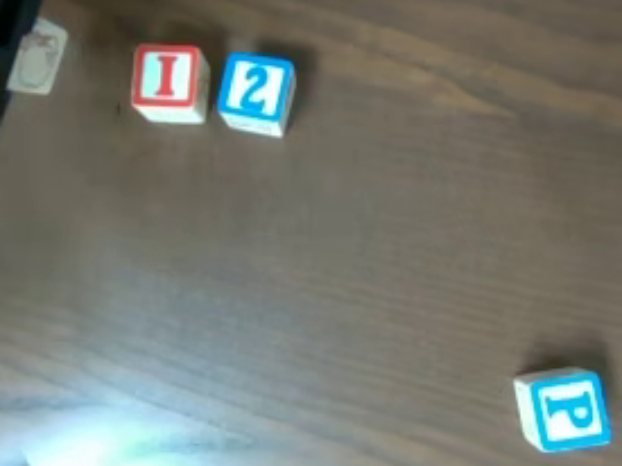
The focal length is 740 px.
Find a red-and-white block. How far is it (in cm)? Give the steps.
Pixel: (168, 91)
Edge pixels: (132, 84), (209, 84)
Span in pixels = 209 - 132 = 77 px
Real span: about 3.6 cm
Distance from the camera = focal length * real span / span in pixels = 740 * 3.6 / 77 = 34.6 cm
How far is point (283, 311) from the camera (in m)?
0.356
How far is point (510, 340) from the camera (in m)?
0.344
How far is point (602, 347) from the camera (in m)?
0.340
